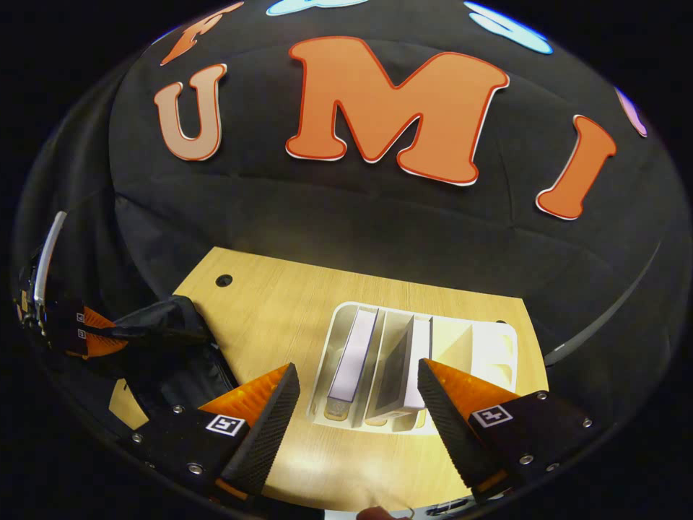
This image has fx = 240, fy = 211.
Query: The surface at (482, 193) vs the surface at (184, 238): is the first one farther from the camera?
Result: nope
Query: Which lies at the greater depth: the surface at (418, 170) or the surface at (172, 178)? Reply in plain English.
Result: Ranking the surface at (418, 170) and the surface at (172, 178) by depth, the farther comes out as the surface at (172, 178).
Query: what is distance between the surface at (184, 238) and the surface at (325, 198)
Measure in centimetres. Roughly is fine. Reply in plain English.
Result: The actual distance between the surface at (184, 238) and the surface at (325, 198) is close to 66 cm.
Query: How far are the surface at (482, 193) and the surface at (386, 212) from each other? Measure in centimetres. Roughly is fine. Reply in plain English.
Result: The real-world distance between the surface at (482, 193) and the surface at (386, 212) is approximately 21 cm.
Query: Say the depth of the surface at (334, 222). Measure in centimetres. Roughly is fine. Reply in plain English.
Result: The photo places the surface at (334, 222) at a depth of 55 cm.
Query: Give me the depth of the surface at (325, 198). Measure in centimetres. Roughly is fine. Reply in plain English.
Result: The range from the camera to the surface at (325, 198) is 50 cm.
